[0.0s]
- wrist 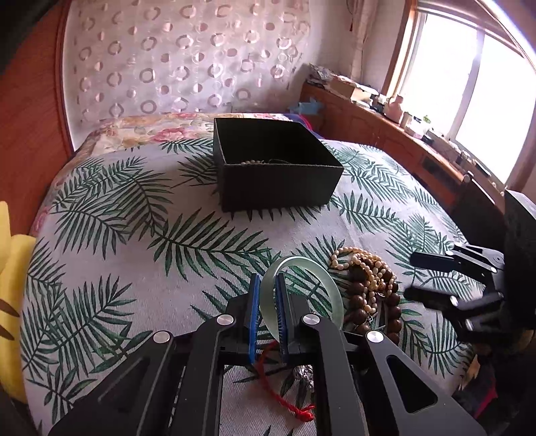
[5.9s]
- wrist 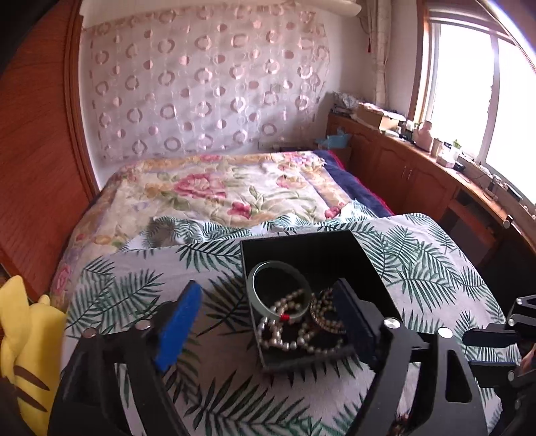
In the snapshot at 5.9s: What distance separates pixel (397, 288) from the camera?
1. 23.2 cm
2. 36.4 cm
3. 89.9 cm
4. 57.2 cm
1. 23.2 cm
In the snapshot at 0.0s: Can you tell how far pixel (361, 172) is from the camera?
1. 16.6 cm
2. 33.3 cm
2. 33.3 cm
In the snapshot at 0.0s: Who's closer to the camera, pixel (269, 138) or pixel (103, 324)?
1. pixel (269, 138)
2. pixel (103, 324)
2. pixel (103, 324)
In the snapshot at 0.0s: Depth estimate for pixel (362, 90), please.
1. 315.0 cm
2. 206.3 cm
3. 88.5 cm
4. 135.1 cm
4. 135.1 cm
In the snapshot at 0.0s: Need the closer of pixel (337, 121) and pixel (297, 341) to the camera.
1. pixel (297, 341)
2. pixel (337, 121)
1. pixel (297, 341)
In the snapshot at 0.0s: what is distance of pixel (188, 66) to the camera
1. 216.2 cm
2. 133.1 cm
2. 133.1 cm
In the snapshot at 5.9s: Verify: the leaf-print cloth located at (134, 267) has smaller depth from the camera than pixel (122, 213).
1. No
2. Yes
2. Yes
